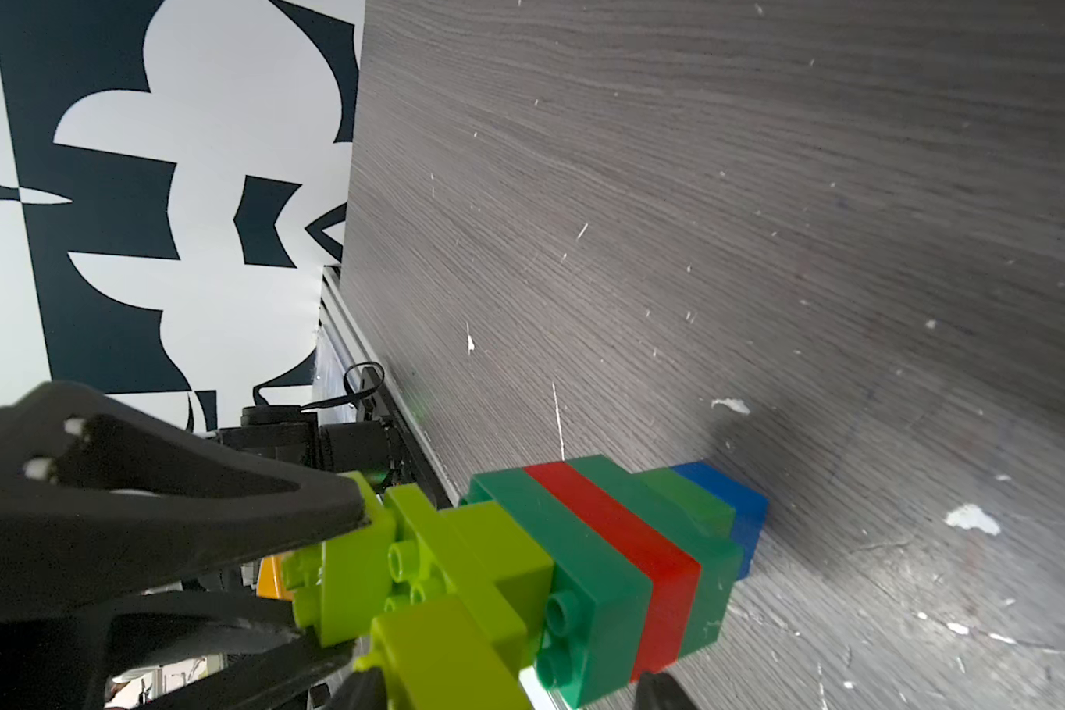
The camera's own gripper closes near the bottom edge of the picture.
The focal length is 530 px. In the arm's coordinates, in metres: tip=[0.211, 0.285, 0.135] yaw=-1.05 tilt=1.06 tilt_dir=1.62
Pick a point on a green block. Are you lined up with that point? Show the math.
Green block: pixel (616, 565)
Spot straight below the gripper: (526, 697)
Offset right in the image ≈ -0.025 m (measured parallel to the ground, though from here the point appears right of the landing spot)
Offset up in the image ≈ 0.007 m
Image right, in the arm's axes = (cos(yaw), sin(yaw)) = (cos(-1.05), sin(-1.05)) = (0.498, -0.867)
Image up, in the arm's axes = (-sin(yaw), cos(yaw)) = (0.867, 0.498)
Move = offset right * image right + offset up * image up = -0.025 * (0.498, -0.867) + 0.007 * (0.867, 0.498) = (-0.006, 0.025) m
New position = tip + move = (0.211, 0.285) + (-0.006, 0.025) = (0.205, 0.310) m
Length of the move = sqrt((-0.006)^2 + 0.025^2) = 0.026 m
Lined up (within 0.02 m)? 0.026 >= 0.02, so no
